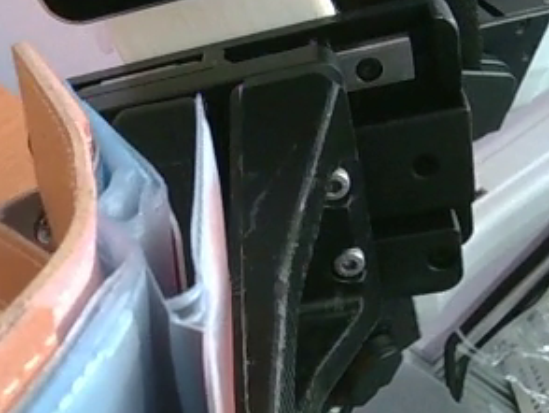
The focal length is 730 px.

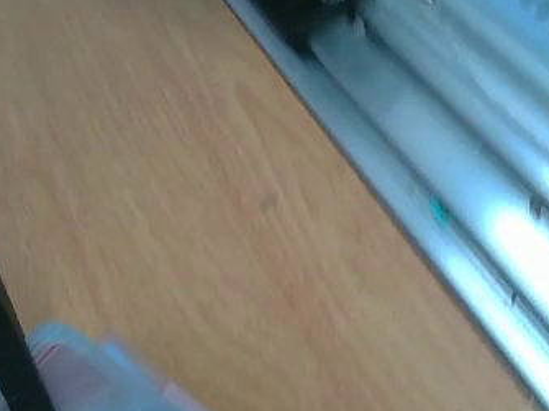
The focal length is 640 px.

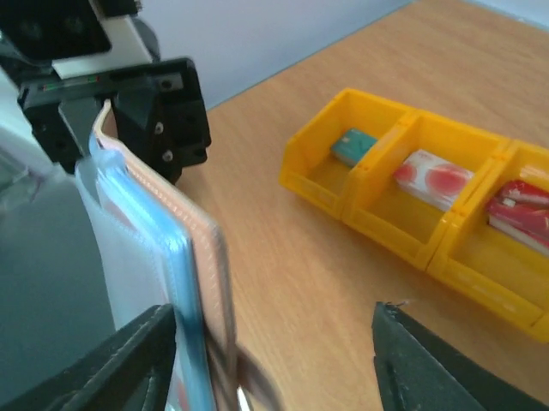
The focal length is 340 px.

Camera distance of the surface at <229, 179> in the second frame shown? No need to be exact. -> Around 306 millimeters
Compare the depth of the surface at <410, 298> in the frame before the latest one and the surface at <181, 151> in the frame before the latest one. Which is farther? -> The surface at <181, 151> in the frame before the latest one
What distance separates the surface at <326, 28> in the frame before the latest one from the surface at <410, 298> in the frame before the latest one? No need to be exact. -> Around 154 millimeters
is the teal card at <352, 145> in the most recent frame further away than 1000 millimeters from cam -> No
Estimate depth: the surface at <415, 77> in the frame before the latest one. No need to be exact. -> Around 292 millimeters
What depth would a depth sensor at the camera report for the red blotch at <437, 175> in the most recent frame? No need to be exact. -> Around 443 millimeters
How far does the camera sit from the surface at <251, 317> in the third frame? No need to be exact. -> Around 435 millimeters
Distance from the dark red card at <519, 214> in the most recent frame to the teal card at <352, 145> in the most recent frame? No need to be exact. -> Around 238 millimeters
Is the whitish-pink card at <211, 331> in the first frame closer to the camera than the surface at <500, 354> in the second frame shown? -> Yes
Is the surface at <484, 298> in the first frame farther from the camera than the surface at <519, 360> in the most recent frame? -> Yes
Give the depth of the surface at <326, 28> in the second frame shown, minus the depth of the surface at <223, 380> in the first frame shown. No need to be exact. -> 233 millimeters
